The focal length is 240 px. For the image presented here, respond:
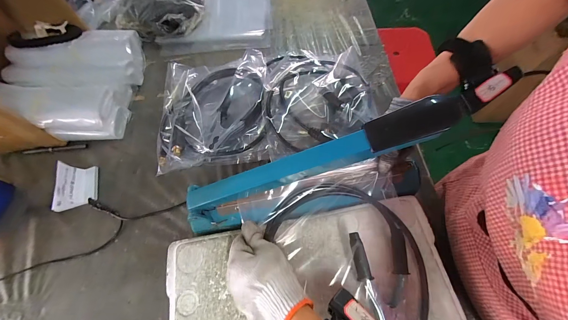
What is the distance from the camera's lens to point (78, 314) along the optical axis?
0.39 m

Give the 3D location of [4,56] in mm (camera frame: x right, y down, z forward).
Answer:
(-630, -234, 539)

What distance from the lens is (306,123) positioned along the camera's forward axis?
50.3 cm

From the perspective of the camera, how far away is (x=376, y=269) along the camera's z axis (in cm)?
34.3

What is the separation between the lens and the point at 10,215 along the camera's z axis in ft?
1.53

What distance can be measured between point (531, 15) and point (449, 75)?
9.8 centimetres

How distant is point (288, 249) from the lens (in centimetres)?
36.1

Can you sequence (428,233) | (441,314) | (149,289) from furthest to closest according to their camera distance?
1. (149,289)
2. (428,233)
3. (441,314)

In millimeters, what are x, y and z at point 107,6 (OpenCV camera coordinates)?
(-538, -467, 728)

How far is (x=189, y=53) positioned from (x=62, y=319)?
609 mm

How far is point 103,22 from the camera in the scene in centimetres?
69.2

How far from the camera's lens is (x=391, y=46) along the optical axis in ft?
3.03

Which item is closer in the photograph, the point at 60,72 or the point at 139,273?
the point at 139,273

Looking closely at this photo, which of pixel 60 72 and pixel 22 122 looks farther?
pixel 60 72

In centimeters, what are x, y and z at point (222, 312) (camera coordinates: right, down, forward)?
(-8.5, 21.1, 33.3)

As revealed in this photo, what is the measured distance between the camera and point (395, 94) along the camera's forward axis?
590mm

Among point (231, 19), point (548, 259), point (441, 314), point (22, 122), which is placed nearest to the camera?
point (548, 259)

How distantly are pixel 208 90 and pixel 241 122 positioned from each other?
0.15m

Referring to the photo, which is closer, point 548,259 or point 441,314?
point 548,259

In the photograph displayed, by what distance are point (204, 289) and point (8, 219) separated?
0.44 meters

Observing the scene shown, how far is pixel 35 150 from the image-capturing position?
1.701 feet

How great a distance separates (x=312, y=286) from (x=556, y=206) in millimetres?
269

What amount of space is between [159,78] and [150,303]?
1.664 ft
